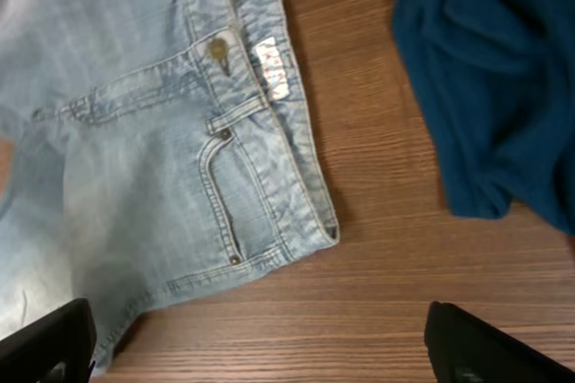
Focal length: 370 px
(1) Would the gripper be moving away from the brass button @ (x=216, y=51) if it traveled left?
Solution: no
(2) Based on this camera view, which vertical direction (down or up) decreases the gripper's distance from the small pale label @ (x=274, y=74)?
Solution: up
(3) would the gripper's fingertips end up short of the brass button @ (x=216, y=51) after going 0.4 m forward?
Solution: no
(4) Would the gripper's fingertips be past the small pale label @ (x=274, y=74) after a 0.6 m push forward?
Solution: yes
